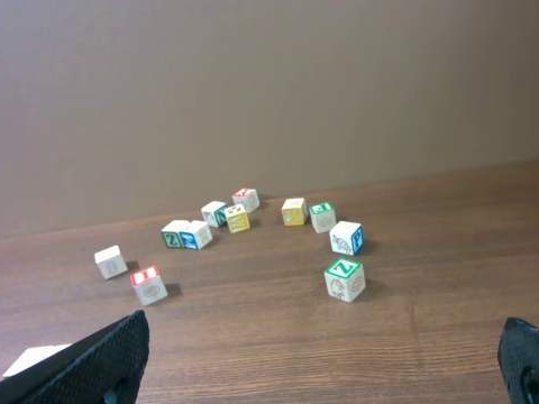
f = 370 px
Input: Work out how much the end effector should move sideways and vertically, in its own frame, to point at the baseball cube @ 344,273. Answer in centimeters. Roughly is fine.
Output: Go 2 cm to the right and 15 cm down.
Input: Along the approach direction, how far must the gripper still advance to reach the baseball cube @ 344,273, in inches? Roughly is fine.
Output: About 9 in.
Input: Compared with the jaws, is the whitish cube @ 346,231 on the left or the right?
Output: My answer: right.
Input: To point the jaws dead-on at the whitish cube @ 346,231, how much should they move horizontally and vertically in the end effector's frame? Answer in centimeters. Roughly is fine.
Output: The sideways and vertical offset from the gripper's axis to the whitish cube @ 346,231 is 2 cm to the right and 15 cm down.
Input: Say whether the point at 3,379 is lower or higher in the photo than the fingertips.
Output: The point at 3,379 is lower in the photo.
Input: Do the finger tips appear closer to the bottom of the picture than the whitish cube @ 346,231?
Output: Yes.
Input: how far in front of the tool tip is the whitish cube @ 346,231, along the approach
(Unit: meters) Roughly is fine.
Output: Approximately 0.32 m.
